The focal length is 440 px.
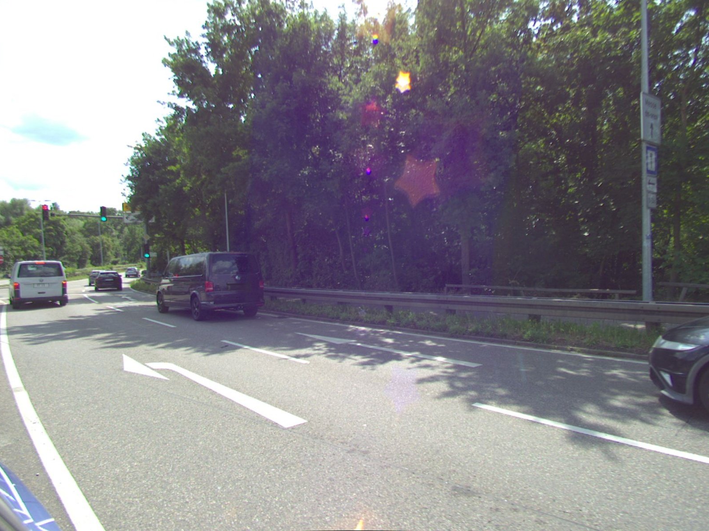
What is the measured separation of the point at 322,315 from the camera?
1266 centimetres

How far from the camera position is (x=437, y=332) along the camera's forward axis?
9459 millimetres

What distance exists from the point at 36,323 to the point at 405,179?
13584 millimetres

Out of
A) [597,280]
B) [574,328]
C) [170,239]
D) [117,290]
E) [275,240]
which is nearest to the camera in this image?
[574,328]

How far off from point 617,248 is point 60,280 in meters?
20.5

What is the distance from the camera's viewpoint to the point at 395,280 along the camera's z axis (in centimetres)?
1829

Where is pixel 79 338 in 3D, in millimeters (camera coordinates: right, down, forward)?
(-6204, 1592, 10028)

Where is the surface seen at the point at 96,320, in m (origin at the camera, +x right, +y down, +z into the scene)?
(-8.00, 1.67, 13.82)

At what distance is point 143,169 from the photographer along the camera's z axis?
1108 inches

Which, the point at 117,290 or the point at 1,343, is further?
the point at 117,290

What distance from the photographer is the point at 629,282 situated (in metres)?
13.3

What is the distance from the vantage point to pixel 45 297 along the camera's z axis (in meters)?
18.3

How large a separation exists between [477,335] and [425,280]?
8.42 meters

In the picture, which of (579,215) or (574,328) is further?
(579,215)

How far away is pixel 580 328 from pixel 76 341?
10191mm

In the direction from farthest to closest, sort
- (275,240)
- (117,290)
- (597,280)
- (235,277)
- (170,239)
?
(170,239) > (117,290) > (275,240) > (597,280) > (235,277)

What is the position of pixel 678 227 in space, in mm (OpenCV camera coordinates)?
(8087, -931, 10937)

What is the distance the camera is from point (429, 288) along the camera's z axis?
1651 cm

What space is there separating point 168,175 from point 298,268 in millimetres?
12760

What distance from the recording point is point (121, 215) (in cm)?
3458

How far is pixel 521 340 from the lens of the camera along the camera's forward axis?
8.11 meters

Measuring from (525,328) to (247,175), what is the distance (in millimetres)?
12634

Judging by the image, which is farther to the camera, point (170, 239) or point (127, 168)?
point (170, 239)
